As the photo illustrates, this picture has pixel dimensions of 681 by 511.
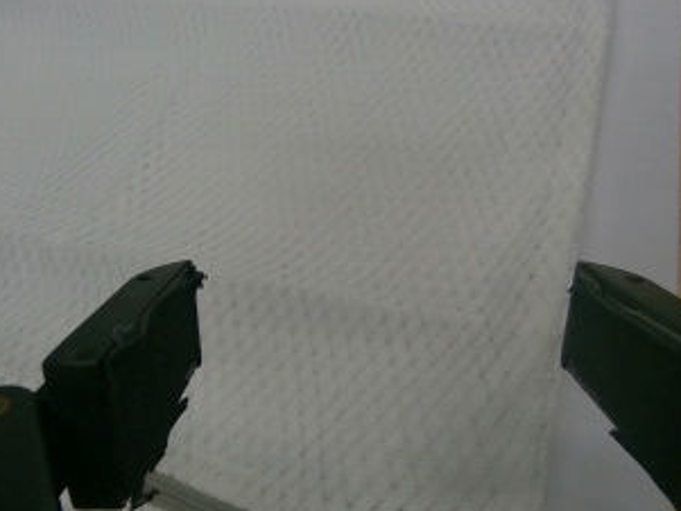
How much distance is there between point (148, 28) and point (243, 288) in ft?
0.593

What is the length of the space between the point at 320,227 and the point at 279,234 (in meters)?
0.017

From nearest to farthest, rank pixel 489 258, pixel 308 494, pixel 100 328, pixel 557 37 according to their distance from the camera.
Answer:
1. pixel 100 328
2. pixel 308 494
3. pixel 489 258
4. pixel 557 37

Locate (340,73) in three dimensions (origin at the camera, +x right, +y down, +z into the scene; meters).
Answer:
(0.000, -0.088, 0.238)

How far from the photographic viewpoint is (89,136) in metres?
0.244

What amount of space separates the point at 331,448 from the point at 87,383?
0.108 m

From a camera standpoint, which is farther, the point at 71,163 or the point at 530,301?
the point at 71,163

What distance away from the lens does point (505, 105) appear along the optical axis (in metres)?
0.214

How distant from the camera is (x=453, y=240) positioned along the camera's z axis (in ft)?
0.618

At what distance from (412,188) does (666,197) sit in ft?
0.308

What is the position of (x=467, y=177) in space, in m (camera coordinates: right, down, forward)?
(0.051, -0.032, 0.200)

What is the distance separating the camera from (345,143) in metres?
0.218

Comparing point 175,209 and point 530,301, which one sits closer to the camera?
point 530,301

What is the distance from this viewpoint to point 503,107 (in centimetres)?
21.4

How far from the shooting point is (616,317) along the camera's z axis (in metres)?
0.080

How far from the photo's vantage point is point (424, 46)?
238 mm

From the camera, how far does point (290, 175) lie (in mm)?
214
